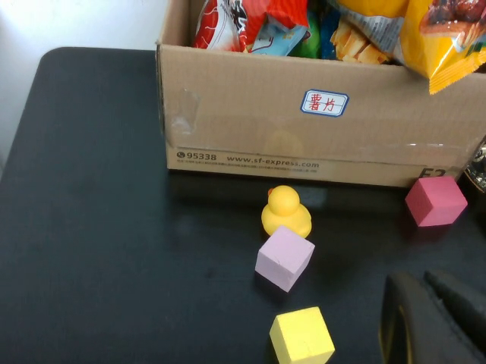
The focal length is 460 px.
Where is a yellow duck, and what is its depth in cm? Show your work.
Pixel: (284, 210)
Edge pixels: (263, 209), (309, 213)
Apparent size = √((309 - 263)² + (213 - 209)²) = 46 px
Real size ≈ 4.5 cm
Depth = focal length × real size / apparent size = 460 × 4.5 / 46 = 45.0 cm
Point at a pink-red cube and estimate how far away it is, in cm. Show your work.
Pixel: (436, 201)
Edge pixels: (434, 177), (438, 224)
Apparent size = √((438 - 434)² + (224 - 177)²) = 47 px
Real size ≈ 4.9 cm
Depth = focal length × real size / apparent size = 460 × 4.9 / 47 = 48.0 cm
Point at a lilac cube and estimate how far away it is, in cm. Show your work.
Pixel: (284, 257)
Edge pixels: (268, 279), (298, 235)
Apparent size = √((298 - 268)² + (279 - 235)²) = 53 px
Real size ≈ 5.0 cm
Depth = focal length × real size / apparent size = 460 × 5.0 / 53 = 43.4 cm
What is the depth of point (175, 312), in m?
0.395
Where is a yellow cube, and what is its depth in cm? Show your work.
Pixel: (299, 334)
Edge pixels: (273, 345), (328, 333)
Apparent size = √((328 - 273)² + (345 - 333)²) = 56 px
Real size ≈ 4.7 cm
Depth = focal length × real size / apparent size = 460 × 4.7 / 56 = 38.6 cm
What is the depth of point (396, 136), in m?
0.441
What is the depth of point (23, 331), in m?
0.373
